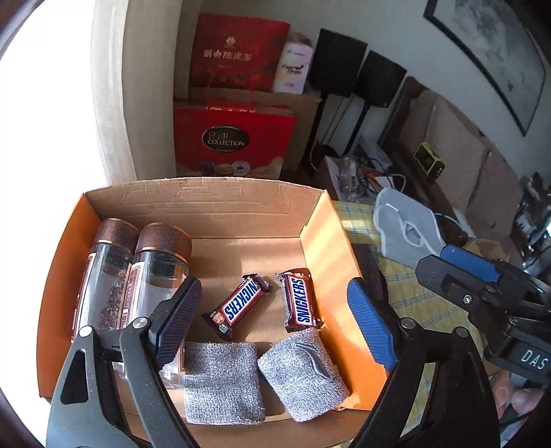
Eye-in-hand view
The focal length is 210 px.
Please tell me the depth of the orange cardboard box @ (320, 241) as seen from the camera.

23.9 centimeters

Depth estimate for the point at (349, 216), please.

36.3 centimeters

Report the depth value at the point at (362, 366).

14.0 centimeters

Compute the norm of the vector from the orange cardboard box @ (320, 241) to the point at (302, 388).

15.9 centimeters

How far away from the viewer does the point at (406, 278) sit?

30.0 centimeters

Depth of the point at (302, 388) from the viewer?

14.4 centimeters

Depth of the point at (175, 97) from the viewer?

43.8 centimeters

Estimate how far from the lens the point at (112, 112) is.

14.8 centimeters

